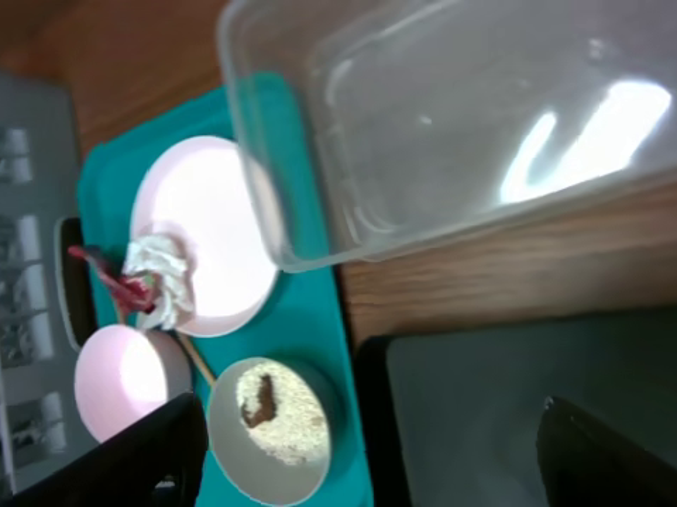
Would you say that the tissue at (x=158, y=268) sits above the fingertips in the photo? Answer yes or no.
yes
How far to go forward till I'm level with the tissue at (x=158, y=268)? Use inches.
12.3 in
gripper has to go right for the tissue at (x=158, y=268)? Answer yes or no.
no
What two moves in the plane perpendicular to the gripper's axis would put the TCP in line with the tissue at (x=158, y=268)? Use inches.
7.9 in to the left; 4.8 in down
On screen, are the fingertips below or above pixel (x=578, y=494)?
above
